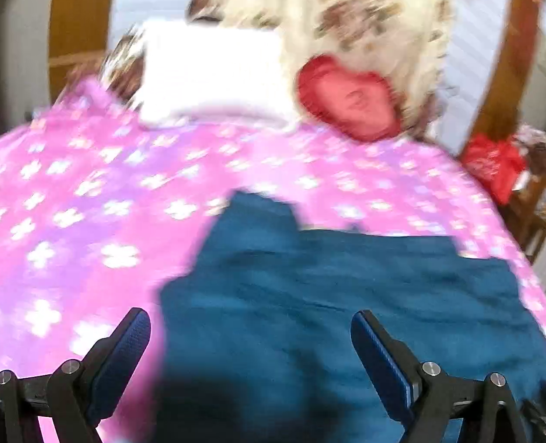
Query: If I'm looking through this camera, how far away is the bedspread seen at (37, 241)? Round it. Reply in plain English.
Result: The bedspread seen at (37, 241) is at a depth of 24 cm.
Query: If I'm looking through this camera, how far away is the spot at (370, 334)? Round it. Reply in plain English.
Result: The spot at (370, 334) is at a depth of 9 cm.
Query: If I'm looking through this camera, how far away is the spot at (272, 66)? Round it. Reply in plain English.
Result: The spot at (272, 66) is at a depth of 72 cm.
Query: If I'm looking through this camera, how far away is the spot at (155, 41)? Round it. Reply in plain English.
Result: The spot at (155, 41) is at a depth of 58 cm.
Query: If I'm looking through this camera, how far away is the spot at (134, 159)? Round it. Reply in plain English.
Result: The spot at (134, 159) is at a depth of 43 cm.
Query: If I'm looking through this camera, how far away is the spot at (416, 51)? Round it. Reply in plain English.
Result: The spot at (416, 51) is at a depth of 80 cm.
